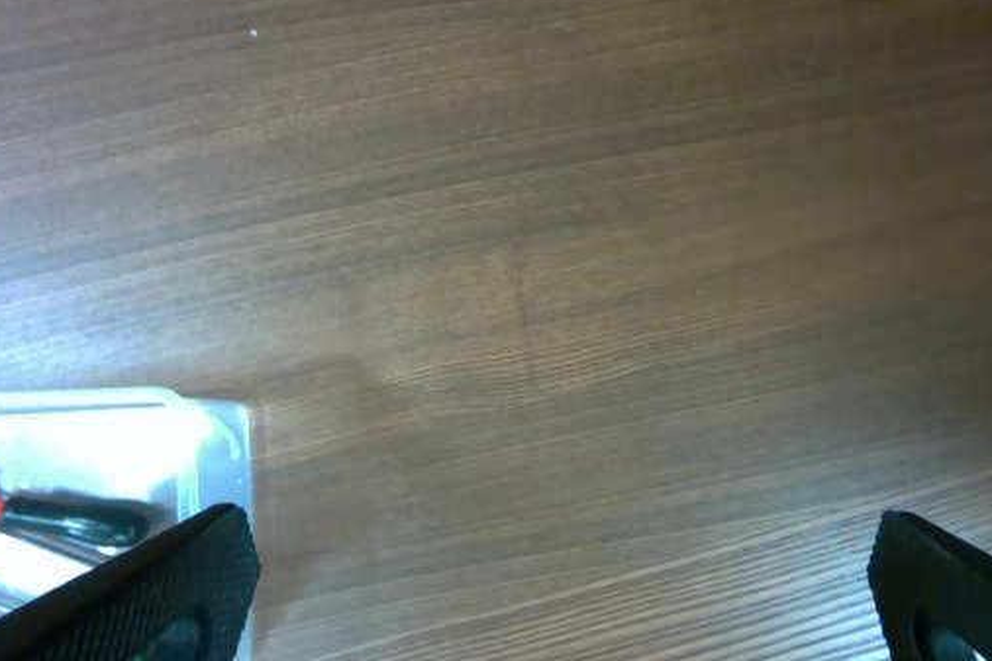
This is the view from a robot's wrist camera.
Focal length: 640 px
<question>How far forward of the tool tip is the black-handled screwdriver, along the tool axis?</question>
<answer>21.3 centimeters</answer>
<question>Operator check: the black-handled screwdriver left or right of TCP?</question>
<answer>Left</answer>
